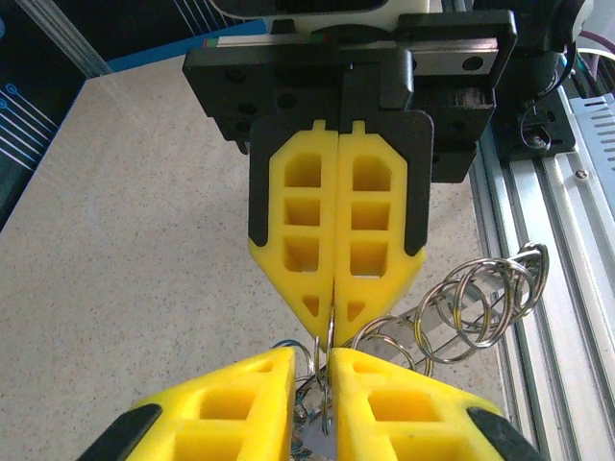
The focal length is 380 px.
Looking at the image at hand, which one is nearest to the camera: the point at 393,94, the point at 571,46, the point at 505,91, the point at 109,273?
the point at 393,94

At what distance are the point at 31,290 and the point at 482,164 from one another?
0.599 metres

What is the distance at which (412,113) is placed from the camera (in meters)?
0.103

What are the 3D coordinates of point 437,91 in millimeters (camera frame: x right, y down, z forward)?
(45, -48, 129)

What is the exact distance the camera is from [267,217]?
10.8 centimetres

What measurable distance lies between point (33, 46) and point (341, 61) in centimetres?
84.9

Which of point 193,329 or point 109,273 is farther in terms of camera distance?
point 109,273

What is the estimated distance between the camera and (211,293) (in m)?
0.417

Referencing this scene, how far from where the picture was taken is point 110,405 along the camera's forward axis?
0.385 m

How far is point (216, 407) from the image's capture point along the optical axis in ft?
0.235

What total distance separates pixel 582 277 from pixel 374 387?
1.075 feet

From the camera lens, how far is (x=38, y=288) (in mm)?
506

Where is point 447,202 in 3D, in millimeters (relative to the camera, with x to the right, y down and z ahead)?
(144, -29, 385)

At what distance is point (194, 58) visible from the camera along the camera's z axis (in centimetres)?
11.7

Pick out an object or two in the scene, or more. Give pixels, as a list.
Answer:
- keyring (329,379)

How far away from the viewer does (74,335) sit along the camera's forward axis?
0.446m

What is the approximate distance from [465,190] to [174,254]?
34.4 centimetres

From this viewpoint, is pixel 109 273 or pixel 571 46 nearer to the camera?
pixel 571 46
